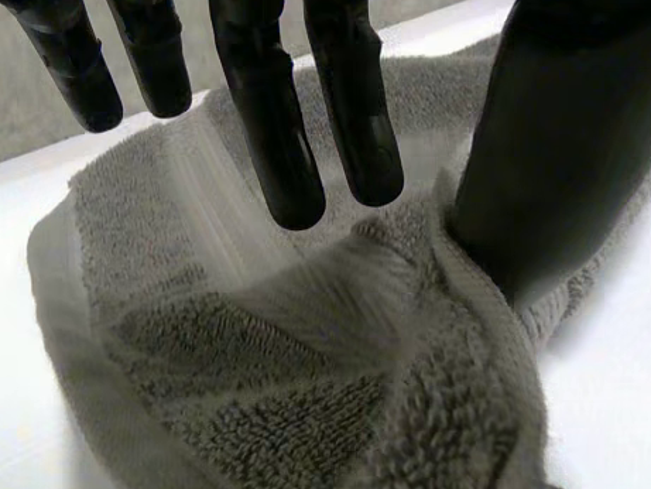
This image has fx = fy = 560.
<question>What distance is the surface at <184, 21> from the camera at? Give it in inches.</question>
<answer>The camera is 26.0 in from the surface at <184, 21>.</answer>
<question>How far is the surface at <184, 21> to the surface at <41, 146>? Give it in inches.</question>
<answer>They're about 8.5 in apart.</answer>
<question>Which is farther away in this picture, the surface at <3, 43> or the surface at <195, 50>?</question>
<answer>The surface at <195, 50> is the more distant one.</answer>
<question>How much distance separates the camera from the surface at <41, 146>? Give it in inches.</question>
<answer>I'd say 24.6 in.</answer>
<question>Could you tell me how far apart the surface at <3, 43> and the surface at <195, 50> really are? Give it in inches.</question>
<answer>I'd say 7.9 in.</answer>
